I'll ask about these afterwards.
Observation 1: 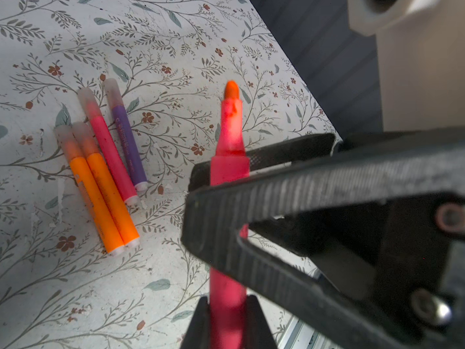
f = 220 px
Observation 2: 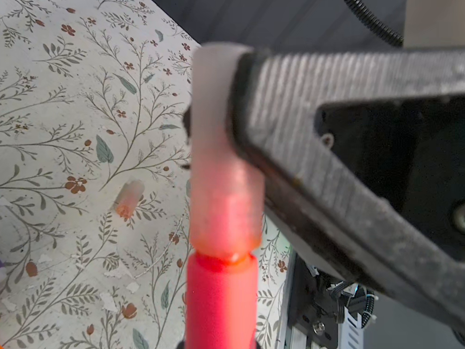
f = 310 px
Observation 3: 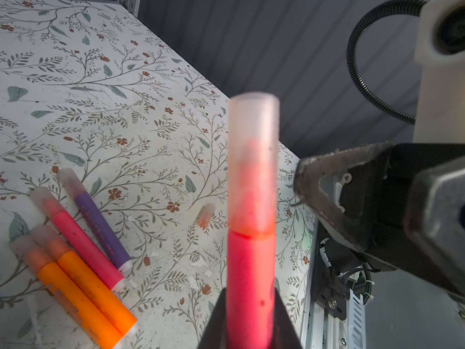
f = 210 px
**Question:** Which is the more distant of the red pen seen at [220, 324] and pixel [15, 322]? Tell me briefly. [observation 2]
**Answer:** Pixel [15, 322], I'd say.

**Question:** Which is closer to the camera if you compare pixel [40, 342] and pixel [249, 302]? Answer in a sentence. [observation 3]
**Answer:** Pixel [249, 302] is the nearer one.

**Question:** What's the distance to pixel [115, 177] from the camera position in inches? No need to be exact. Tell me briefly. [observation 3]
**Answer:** Approximately 12 inches.

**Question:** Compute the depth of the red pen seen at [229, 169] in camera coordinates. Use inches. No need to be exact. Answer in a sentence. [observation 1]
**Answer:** That's 3 inches.

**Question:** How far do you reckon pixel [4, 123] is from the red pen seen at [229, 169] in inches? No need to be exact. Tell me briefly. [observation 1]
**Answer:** Around 10 inches.

